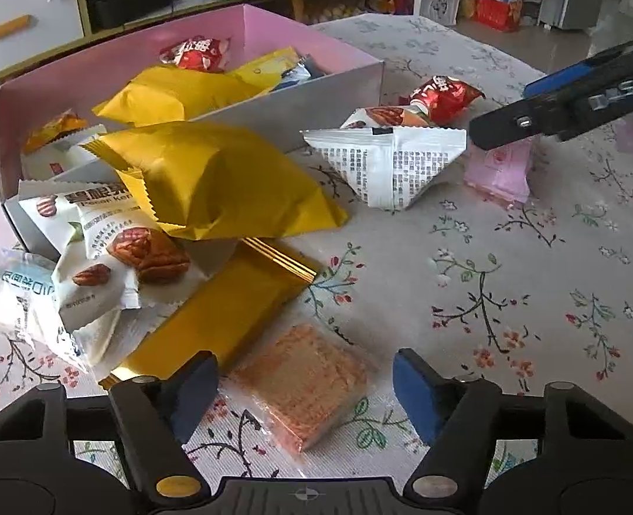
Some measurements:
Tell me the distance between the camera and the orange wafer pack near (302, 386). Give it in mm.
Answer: 157 mm
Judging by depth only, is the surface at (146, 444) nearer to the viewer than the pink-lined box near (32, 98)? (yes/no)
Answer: yes
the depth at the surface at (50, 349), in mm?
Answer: 175 mm
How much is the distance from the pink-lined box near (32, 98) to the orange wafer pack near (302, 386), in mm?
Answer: 327 mm
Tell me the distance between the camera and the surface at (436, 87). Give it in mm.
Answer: 283 mm
